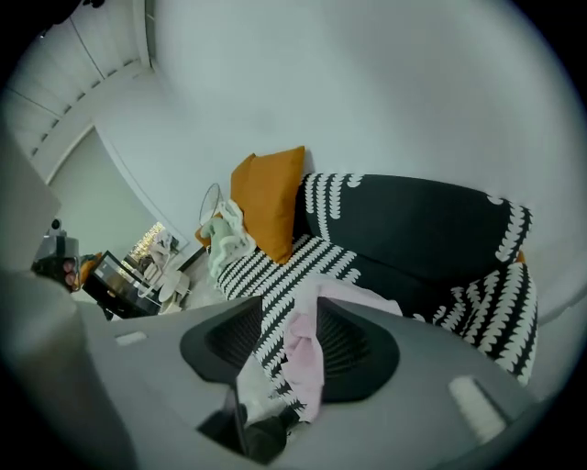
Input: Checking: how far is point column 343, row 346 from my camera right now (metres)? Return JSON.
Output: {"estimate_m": 0.065}
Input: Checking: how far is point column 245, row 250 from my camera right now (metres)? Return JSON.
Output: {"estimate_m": 0.886}
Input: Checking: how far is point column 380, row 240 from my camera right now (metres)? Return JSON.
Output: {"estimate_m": 0.472}
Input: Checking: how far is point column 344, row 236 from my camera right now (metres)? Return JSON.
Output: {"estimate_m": 0.611}
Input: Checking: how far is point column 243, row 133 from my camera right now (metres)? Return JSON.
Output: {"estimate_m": 0.723}
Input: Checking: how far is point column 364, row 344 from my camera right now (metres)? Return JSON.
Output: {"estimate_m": 0.050}
